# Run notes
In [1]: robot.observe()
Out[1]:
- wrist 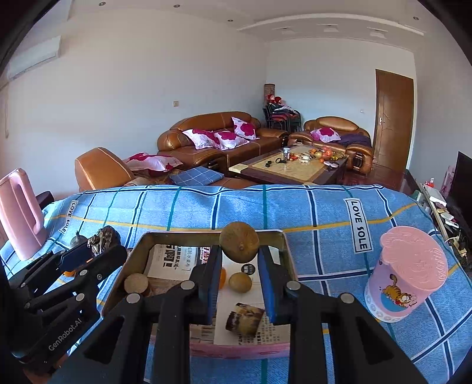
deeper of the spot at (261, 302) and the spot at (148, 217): The spot at (148, 217)
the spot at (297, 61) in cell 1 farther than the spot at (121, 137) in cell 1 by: 1.14 metres
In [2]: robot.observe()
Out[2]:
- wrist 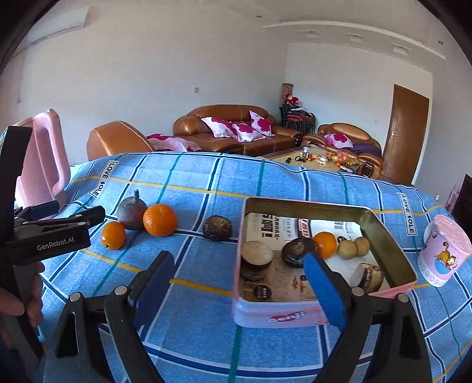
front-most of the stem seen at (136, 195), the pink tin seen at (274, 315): The pink tin
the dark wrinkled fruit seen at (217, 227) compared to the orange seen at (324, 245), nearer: The orange
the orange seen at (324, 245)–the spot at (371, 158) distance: 3.08 metres
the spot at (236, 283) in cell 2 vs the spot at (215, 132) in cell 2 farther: The spot at (215, 132) in cell 2
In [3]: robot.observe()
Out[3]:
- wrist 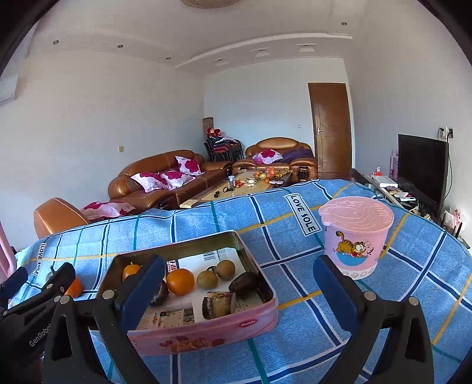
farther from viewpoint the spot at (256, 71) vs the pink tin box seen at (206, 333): The spot at (256, 71)
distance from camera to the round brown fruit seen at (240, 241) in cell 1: 0.11 metres
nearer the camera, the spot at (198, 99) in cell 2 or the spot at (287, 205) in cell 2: The spot at (287, 205) in cell 2
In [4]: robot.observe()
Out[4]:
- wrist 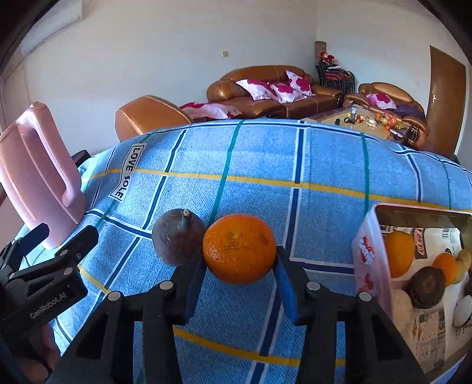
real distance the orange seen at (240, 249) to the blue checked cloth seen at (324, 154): 0.14 metres
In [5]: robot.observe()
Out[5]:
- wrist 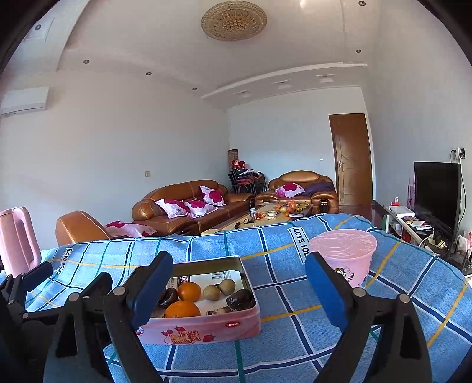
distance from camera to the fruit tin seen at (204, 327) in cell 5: 0.17 metres
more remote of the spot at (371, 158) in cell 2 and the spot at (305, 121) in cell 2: The spot at (305, 121) in cell 2
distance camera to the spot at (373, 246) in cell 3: 0.16 metres
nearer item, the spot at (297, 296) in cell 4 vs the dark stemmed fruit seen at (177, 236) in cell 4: The spot at (297, 296) in cell 4
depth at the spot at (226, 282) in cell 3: 0.23 metres
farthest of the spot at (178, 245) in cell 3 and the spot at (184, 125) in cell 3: The spot at (184, 125) in cell 3
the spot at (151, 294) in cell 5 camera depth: 0.08 metres
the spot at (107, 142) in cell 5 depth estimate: 1.96 metres
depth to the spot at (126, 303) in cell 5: 0.06 metres
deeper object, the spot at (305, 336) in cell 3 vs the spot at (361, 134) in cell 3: The spot at (361, 134) in cell 3
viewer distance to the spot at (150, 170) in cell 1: 1.30 metres
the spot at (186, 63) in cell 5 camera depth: 2.29 metres
